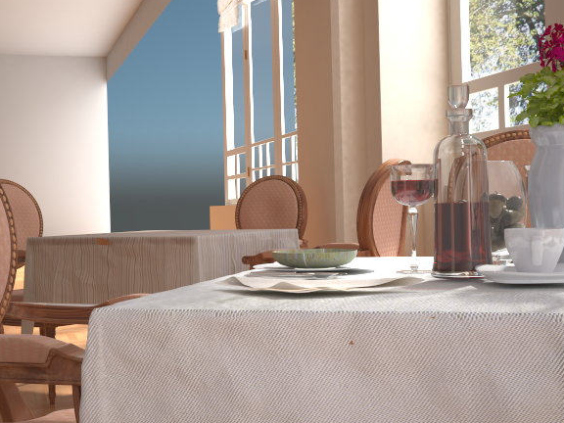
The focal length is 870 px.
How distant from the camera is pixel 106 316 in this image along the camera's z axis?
0.80m

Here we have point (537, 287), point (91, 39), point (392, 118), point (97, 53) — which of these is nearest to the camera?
point (537, 287)

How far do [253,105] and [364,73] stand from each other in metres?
3.20

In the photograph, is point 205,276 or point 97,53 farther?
point 97,53

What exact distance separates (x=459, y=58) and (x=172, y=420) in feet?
11.3

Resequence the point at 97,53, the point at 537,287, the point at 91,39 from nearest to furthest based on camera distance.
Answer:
the point at 537,287 → the point at 91,39 → the point at 97,53

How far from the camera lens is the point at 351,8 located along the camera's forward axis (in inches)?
162

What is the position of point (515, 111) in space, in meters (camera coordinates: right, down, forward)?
(0.96, -0.41, 3.58)

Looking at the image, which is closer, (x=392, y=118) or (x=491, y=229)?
(x=491, y=229)

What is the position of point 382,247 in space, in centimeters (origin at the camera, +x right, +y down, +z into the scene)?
(35, 12, 302)

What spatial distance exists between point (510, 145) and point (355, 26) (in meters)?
2.30

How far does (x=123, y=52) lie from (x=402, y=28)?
12031mm

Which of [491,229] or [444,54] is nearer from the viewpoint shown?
[491,229]

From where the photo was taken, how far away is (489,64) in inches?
148

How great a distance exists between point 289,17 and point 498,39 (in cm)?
285

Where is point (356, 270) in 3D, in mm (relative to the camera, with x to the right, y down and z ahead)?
(103, 81, 1196)

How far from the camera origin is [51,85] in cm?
1765

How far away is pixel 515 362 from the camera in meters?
0.70

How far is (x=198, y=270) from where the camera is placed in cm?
294

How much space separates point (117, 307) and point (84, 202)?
17.5 m

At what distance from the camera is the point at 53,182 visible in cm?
1766

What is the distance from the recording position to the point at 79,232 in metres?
17.8

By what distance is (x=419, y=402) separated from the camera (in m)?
0.72
